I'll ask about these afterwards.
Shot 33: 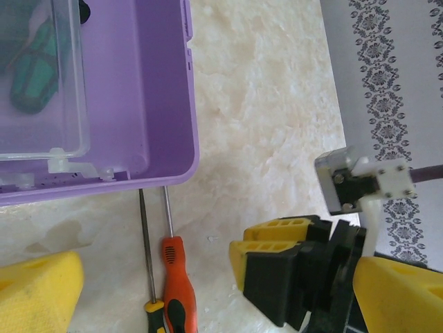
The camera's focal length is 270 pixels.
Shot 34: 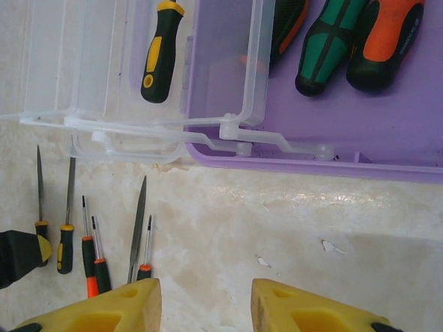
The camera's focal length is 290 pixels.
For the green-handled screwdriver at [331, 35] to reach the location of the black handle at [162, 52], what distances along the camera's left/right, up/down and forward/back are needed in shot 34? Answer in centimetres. 10.2 left, then 1.1 down, then 0.1 forward
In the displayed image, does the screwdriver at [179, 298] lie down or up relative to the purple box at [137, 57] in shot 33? down
